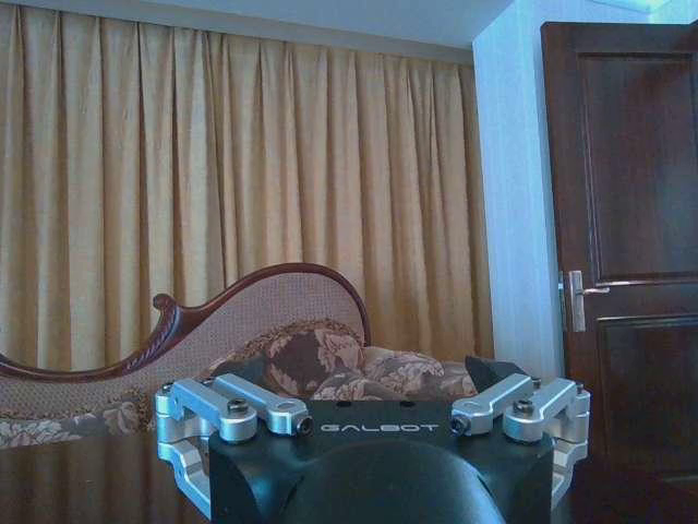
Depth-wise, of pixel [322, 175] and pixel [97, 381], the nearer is pixel [97, 381].
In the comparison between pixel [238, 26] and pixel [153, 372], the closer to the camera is pixel [153, 372].
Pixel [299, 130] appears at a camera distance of 239 centimeters.
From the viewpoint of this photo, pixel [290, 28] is 226 centimeters away.
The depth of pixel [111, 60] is 210 centimeters.
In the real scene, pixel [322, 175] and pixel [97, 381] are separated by 148 centimeters, point to point.
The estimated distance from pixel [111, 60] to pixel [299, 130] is 98 centimeters.
